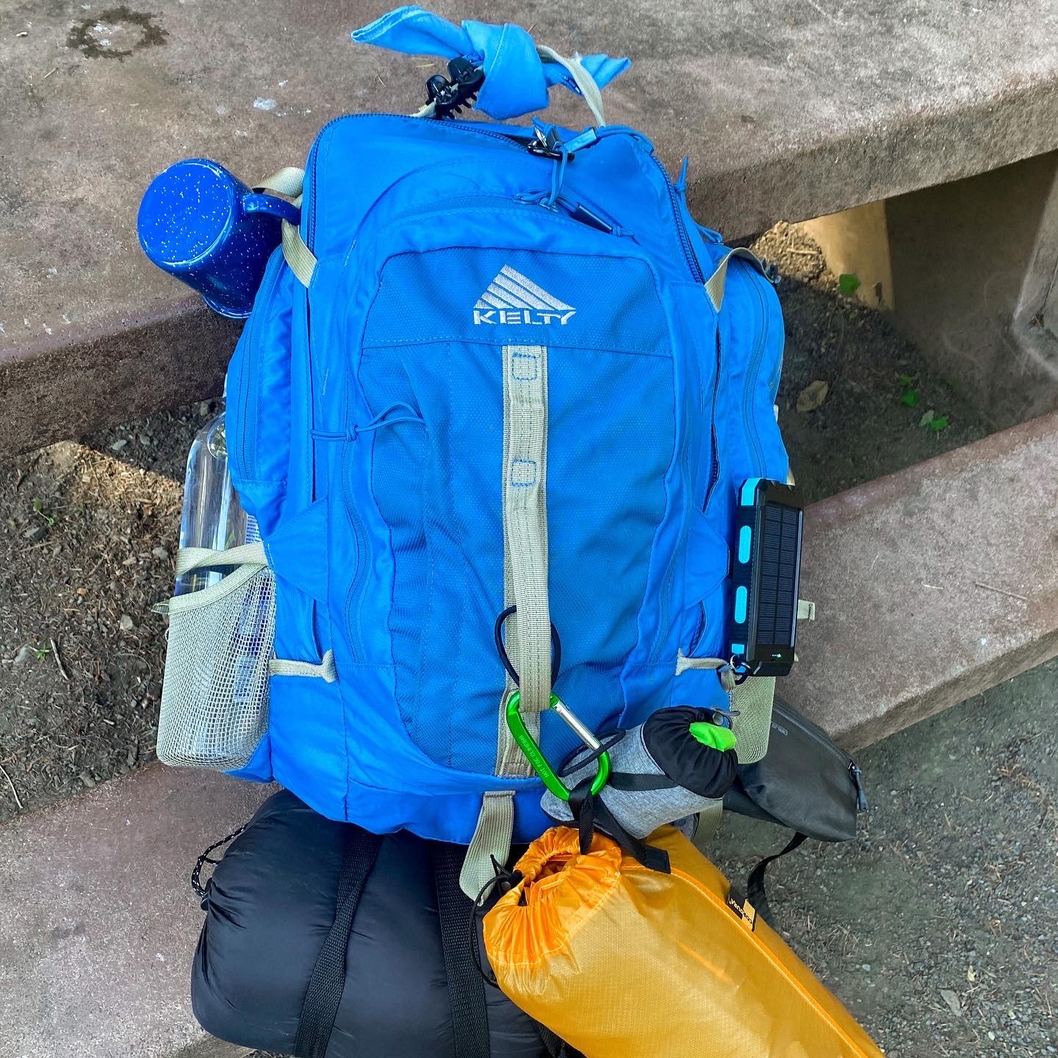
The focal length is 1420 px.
What's the actual width across the blue kelty backpack? Answer in a sentence. The true width of the blue kelty backpack is 38.5 cm.
Roughly how long would you say the clear plastic water bottle at pixel (219,624) is? Answer in a sentence. Taking its longest dimension, the clear plastic water bottle at pixel (219,624) measures about 25.9 cm.
I need the width of the green carabiner. Tell me briefly. Measured across, the green carabiner comes to 4.4 cm.
So how long's the green carabiner? Tell me briefly. Physically, the green carabiner is about 8.3 cm in length.
How wide should I open the fingers to get around the clear plastic water bottle at pixel (219,624)? Answer in a sentence. To fit around the clear plastic water bottle at pixel (219,624), the fingers should spread 7.5 cm.
